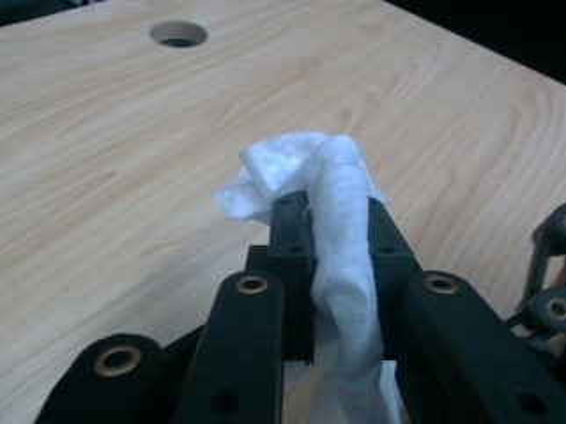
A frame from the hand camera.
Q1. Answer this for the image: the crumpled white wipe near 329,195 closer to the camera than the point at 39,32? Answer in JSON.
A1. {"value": true}

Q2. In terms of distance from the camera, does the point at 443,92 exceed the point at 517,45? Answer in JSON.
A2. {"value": false}

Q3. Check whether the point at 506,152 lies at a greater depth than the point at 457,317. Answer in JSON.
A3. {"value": true}

